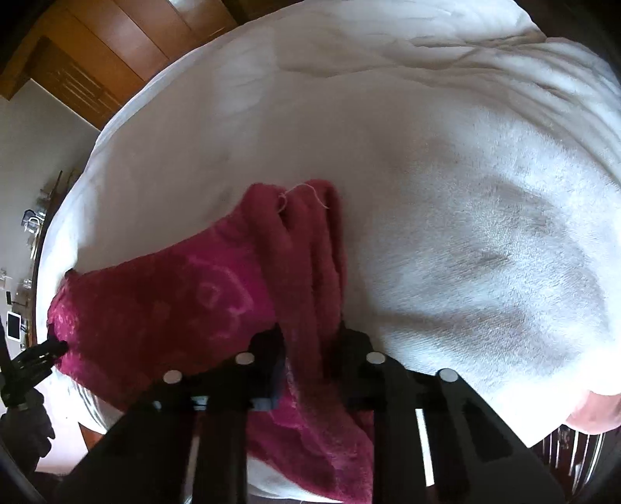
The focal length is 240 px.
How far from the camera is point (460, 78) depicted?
0.524 feet

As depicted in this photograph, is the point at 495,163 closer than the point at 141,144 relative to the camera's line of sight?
Yes

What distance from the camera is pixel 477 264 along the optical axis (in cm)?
12.3

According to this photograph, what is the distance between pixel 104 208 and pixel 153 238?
237 millimetres

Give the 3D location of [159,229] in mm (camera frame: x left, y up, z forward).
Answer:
(212, 35, 296)

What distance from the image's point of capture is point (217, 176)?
274 millimetres

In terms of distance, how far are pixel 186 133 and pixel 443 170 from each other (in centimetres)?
36.1

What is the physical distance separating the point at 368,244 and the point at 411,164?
6.7 cm

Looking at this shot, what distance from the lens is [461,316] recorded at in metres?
0.122

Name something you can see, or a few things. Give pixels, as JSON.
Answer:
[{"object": "dark sleeve", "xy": [27, 427]}]

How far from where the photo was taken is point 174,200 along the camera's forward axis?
0.975ft

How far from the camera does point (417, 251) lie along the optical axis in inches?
5.53

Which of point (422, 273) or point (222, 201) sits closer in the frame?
point (422, 273)

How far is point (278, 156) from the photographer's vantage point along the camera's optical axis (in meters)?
0.225

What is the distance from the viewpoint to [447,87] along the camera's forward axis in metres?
0.160

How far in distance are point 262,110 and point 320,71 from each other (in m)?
0.104

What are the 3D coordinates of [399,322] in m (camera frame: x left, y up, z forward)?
(-0.056, -0.042, 0.136)

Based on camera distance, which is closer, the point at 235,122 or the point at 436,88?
the point at 436,88
